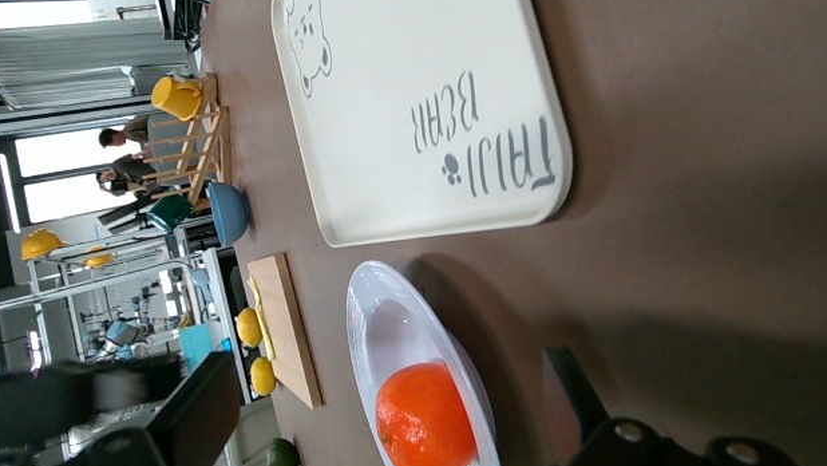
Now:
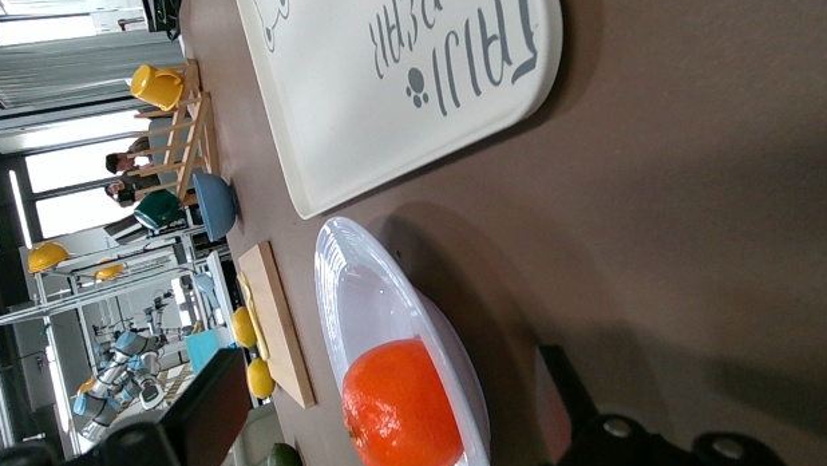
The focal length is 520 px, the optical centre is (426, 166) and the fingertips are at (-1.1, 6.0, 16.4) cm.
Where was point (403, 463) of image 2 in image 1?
[428, 465]
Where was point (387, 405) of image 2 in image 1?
[417, 418]
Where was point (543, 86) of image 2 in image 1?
[557, 204]
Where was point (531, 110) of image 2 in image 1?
[547, 217]
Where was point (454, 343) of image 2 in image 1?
[471, 369]
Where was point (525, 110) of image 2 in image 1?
[543, 217]
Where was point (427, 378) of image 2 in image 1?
[449, 396]
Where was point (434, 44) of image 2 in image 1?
[469, 142]
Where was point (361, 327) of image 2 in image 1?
[386, 349]
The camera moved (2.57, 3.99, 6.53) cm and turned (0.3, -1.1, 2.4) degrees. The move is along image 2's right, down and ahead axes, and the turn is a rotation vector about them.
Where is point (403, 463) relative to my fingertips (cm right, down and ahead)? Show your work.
Match in image 1: (428, 465)
Lens distortion: small
Corrected for the turn = (428, 465) rotated by (-0.3, 1.1, -2.4) degrees = (451, 468)
Shift in x = 451 - 403 = 48 px
Pixels from centre = 451 - 426 = 25 px
Depth = (focal length × move right - pixels from centre × move ahead) / shift = (520 × 2.57 - 25 × 6.53) / 48 = (1336.4 - 163.25) / 48 = 1173.15 / 48 = 24.4 cm
Right of the camera = (x - centre x) × depth / focal length = (403 - 426) × 24.4 / 520 = -1.1 cm
Down from the camera = (y - centre y) × depth / focal length = (463 - 166) × 24.4 / 520 = 13.9 cm
Offset = (right, down, depth) - fingertips = (-1.1, 13.9, 24.4) - (-1.1, 6.0, 16.4) = (0.0, 7.9, 8.0) cm
Would closing now pinch that exact spot? no
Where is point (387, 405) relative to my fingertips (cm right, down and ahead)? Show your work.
Match in image 1: (417, 418)
Lens distortion: small
Corrected for the turn = (417, 418) rotated by (-0.3, 1.1, -2.4) degrees = (438, 421)
Shift in x = 438 - 387 = 51 px
Pixels from centre = 438 - 426 = 12 px
Depth = (focal length × move right - pixels from centre × move ahead) / shift = (520 × 2.57 - 12 × 6.53) / 51 = (1336.4 - 78.36) / 51 = 1258.04 / 51 = 24.7 cm
Right of the camera = (x - centre x) × depth / focal length = (387 - 426) × 24.7 / 520 = -1.9 cm
Down from the camera = (y - centre y) × depth / focal length = (405 - 166) × 24.7 / 520 = 11.4 cm
Offset = (right, down, depth) - fingertips = (-1.9, 11.4, 24.7) - (-1.1, 6.0, 16.4) = (-0.8, 5.4, 8.3) cm
Would closing now pinch that exact spot? no
